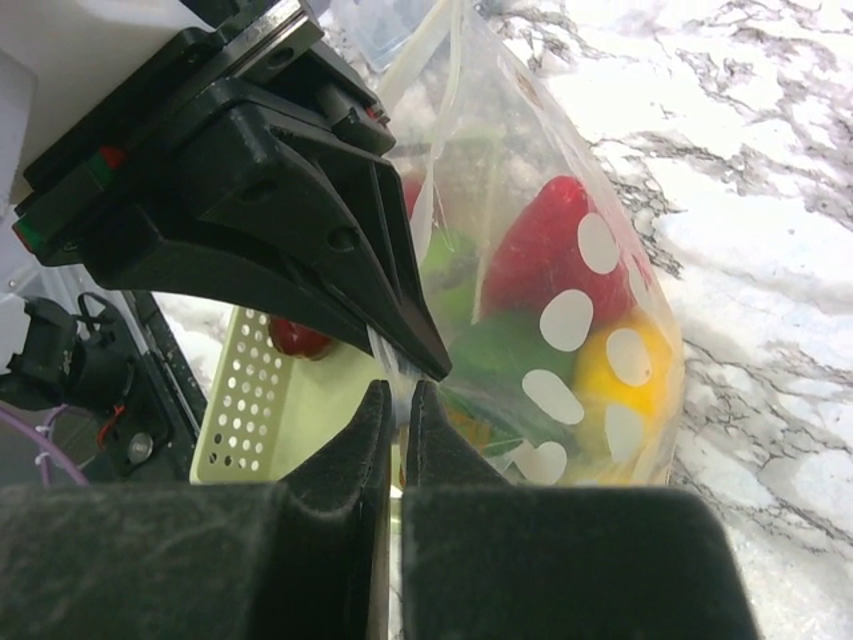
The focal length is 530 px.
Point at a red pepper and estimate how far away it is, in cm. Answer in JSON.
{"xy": [297, 340], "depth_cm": 42.0}
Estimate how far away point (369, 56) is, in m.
0.562
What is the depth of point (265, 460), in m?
0.446
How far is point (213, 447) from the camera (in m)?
0.396
